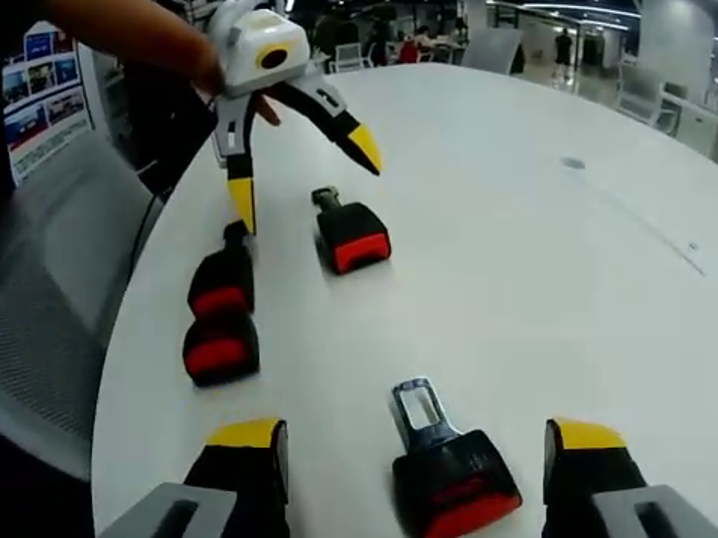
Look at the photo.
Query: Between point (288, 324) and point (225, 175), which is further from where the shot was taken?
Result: point (225, 175)
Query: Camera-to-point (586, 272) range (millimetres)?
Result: 217 mm
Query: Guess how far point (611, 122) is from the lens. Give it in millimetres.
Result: 558 mm
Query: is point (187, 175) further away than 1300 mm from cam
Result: no
